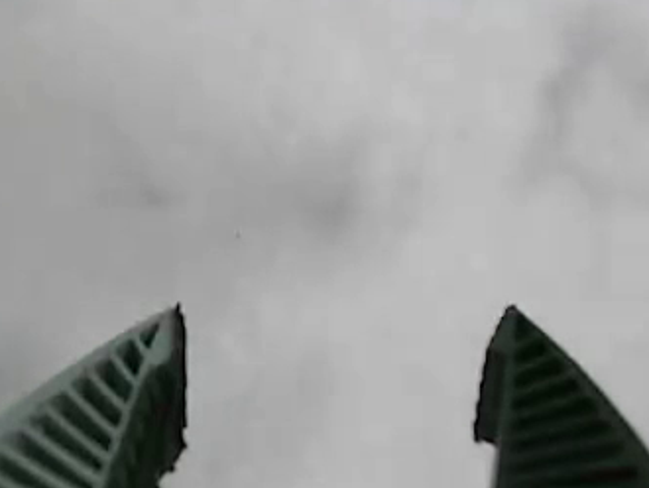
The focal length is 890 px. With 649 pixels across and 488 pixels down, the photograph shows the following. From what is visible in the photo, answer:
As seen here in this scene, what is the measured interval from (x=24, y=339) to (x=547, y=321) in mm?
82

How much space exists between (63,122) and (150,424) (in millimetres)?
54

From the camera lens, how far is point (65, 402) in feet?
0.342

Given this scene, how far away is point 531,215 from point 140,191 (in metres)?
0.060

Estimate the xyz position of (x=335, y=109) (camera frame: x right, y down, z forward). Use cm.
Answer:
(0.2, -2.1, 13.8)

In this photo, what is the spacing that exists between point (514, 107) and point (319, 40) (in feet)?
0.102

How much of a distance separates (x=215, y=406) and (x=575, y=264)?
0.059 meters

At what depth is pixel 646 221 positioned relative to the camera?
0.465 feet

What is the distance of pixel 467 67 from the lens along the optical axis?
138 millimetres

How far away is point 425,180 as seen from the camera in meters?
0.140

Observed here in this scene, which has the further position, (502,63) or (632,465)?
(502,63)

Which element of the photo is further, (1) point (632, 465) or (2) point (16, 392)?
(2) point (16, 392)

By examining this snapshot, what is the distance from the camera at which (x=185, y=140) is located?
138mm

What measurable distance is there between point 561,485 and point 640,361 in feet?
0.171

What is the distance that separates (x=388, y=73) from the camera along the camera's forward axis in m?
0.137

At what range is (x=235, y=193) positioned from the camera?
13.9cm

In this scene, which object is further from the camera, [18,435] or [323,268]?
[323,268]

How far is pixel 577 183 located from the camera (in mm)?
141

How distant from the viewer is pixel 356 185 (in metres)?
0.140

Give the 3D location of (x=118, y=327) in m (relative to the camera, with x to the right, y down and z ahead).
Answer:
(-0.033, 0.013, 0.142)

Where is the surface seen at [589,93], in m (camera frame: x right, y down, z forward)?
(0.039, -0.023, 0.139)
